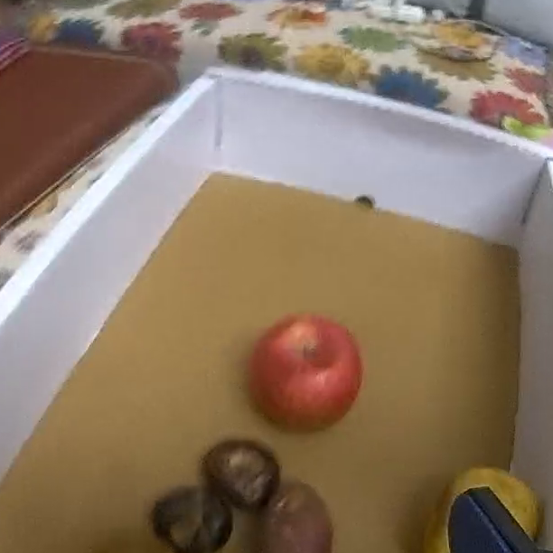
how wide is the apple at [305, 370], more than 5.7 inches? nope
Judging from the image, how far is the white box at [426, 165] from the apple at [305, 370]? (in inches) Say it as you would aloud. nine inches
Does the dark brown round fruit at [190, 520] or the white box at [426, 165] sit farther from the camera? the white box
